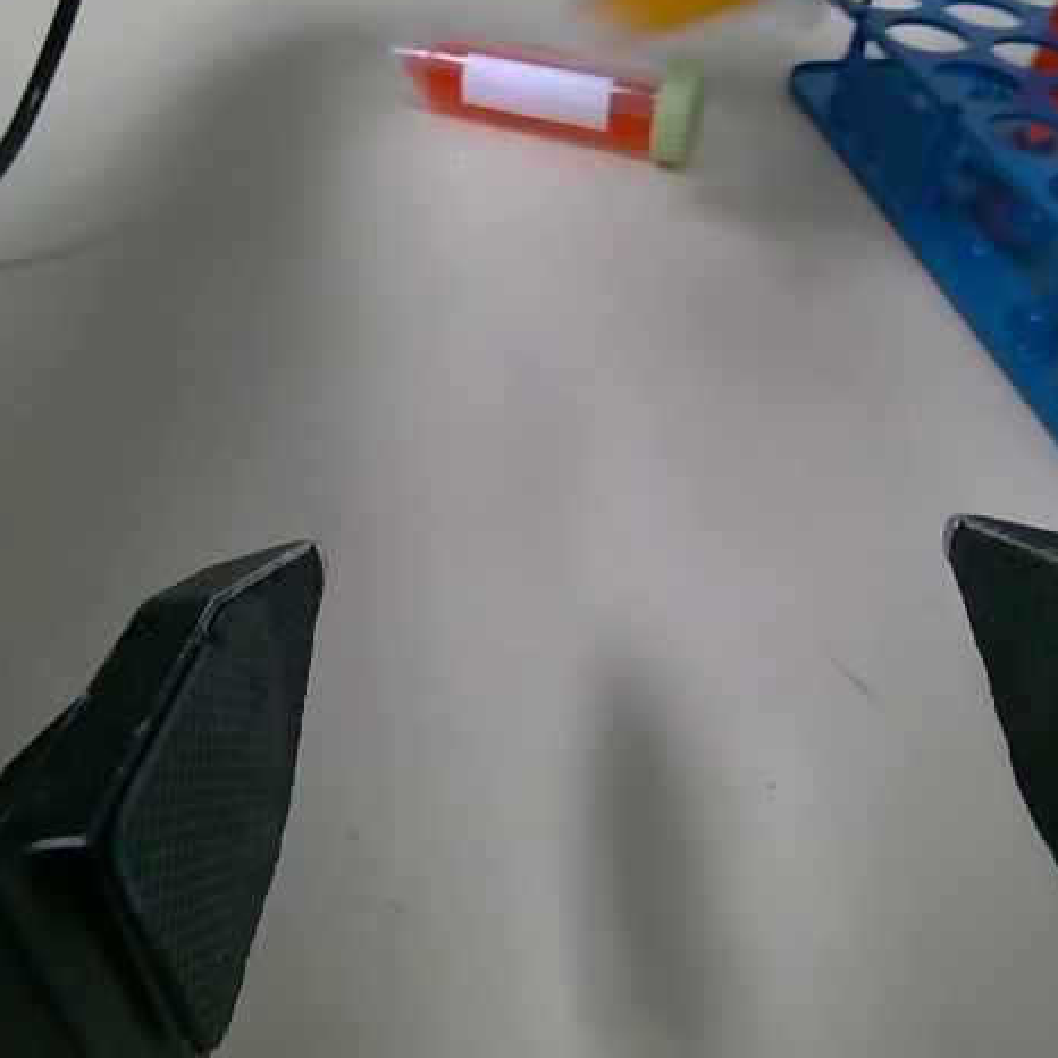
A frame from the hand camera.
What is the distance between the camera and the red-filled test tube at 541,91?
0.306 m
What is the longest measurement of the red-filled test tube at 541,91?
0.102 m
